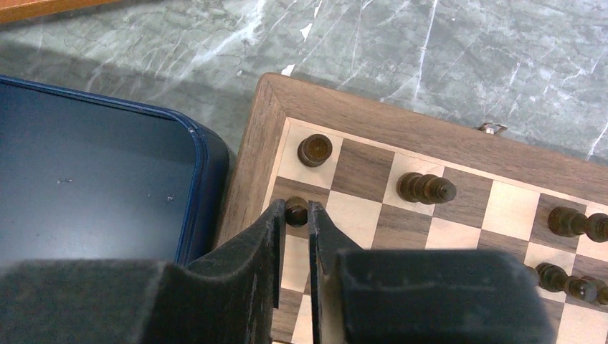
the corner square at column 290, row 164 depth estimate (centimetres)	17.3
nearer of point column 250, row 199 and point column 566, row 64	point column 250, row 199
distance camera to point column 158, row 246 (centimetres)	18.9
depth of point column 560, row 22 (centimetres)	21.1
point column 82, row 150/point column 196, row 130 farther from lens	point column 82, row 150
